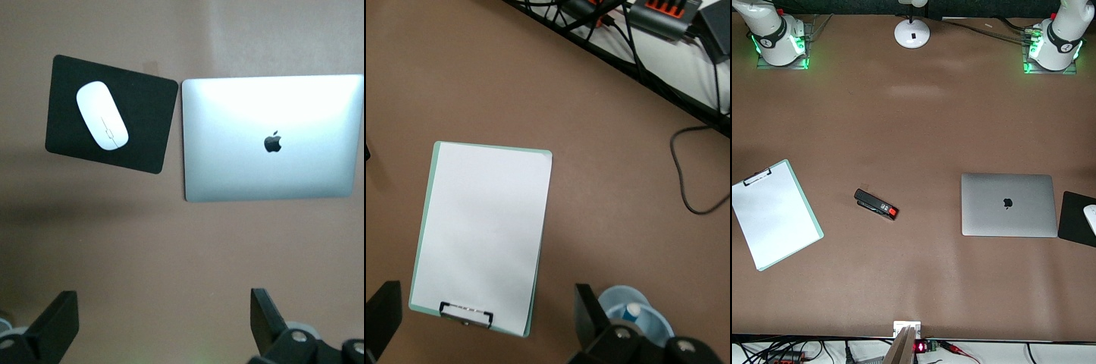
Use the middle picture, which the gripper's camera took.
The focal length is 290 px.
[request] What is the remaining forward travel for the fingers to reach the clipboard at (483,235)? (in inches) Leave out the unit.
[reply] 13.2
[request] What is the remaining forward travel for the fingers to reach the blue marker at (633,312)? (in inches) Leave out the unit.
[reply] 6.1
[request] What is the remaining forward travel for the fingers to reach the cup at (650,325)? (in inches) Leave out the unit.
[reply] 8.2
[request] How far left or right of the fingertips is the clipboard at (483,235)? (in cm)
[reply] left 3.0
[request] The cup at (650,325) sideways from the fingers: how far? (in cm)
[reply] right 20.2
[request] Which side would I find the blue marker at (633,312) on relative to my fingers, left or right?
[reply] right
